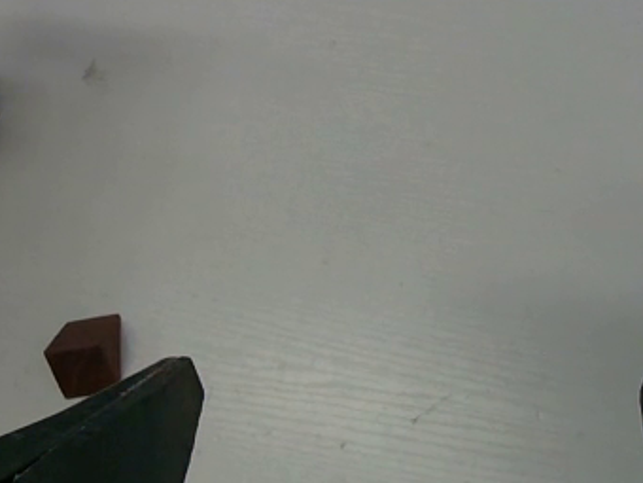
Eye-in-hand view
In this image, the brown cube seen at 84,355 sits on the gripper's left.
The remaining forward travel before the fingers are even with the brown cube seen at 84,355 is 11.9 centimeters.
